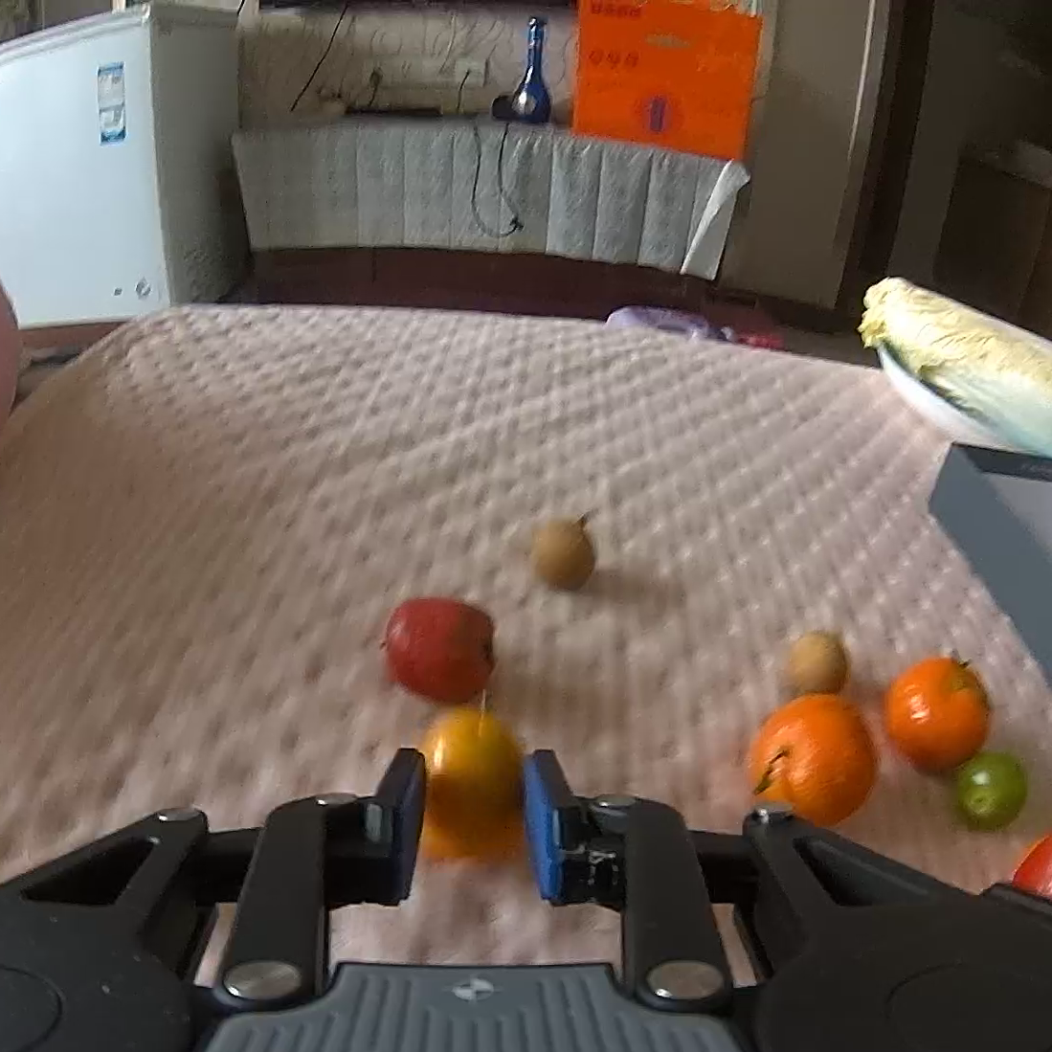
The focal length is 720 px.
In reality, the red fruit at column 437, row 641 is 33 millimeters wide.
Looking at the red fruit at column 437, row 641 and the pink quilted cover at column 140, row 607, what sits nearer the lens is the red fruit.
